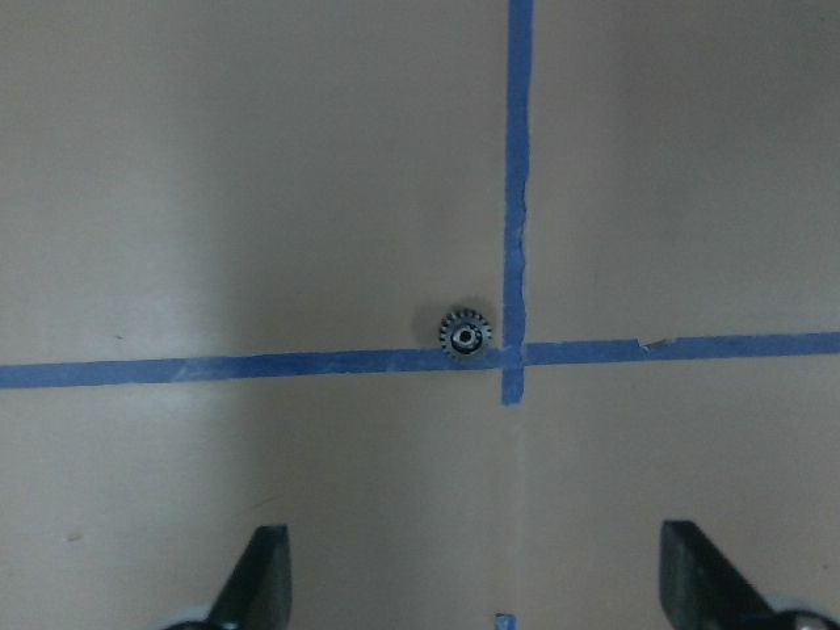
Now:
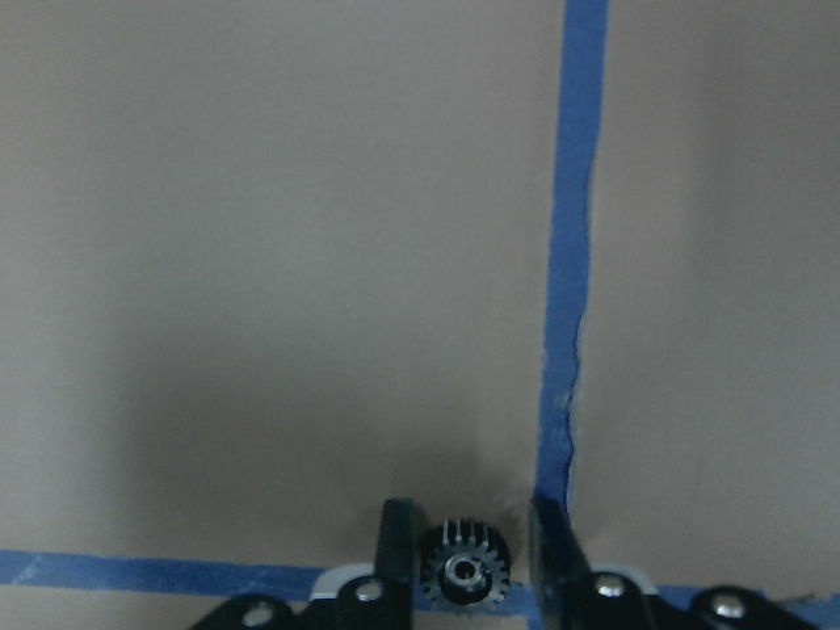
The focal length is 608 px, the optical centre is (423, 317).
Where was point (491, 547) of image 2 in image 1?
[481, 318]
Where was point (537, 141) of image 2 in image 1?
[494, 74]
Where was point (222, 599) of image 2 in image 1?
[313, 375]
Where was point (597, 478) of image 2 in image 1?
[539, 279]
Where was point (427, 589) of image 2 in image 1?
[444, 347]
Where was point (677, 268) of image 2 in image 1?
[578, 148]
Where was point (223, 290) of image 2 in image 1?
[305, 176]
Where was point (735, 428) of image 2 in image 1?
[616, 242]
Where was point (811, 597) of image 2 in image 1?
[664, 341]
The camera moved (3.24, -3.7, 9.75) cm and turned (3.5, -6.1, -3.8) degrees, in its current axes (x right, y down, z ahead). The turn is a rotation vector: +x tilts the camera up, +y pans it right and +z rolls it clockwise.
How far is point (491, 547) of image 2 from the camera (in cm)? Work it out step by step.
In image 1: (481, 318)
Lens distortion: small
With the camera's turn undone = (481, 318) rotated by (-3.5, 6.1, 3.8) degrees = (546, 362)
Parallax in y = 362 − 547 = -185 px
Pixels from centre = 362 − 317 = 45 px
Depth = (focal length × move down − pixels from centre × move ahead) / parallax = (608 × (-3.7) − 45 × 9.75) / (-185) = (-2249.6 − 438.75) / (-185) = -2688.35 / (-185) = 14.5 cm
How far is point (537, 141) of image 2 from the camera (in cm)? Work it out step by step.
In image 1: (494, 74)
Lens distortion: small
With the camera's turn undone = (494, 74) rotated by (-3.5, 6.1, 3.8) degrees = (573, 119)
Parallax in x = 573 − 537 = 36 px
Pixels from centre = 573 − 423 = 150 px
Depth = (focal length × move right − pixels from centre × move ahead) / parallax = (608 × 3.24 − 150 × 9.75) / 36 = (1969.92 − 1462.5) / 36 = 507.42 / 36 = 14.1 cm
